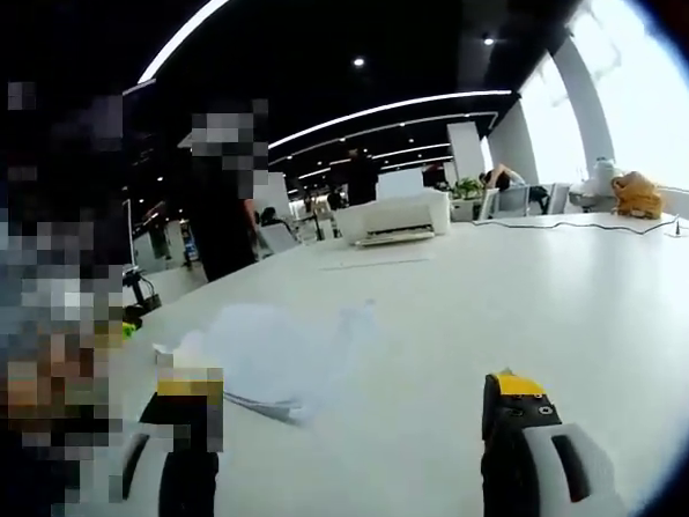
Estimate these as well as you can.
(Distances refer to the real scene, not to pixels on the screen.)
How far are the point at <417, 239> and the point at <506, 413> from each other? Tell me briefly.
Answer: I'd say 0.771 m.
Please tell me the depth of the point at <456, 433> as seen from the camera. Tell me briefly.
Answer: Maybe 0.115 m.
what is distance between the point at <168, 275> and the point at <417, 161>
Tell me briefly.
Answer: Estimated: 5.812 m.
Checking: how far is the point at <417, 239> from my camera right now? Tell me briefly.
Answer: Approximately 0.798 m.
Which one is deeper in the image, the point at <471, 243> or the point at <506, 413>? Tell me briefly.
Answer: The point at <471, 243> sits farther back.
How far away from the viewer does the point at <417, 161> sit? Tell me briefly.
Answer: Around 5.661 m.
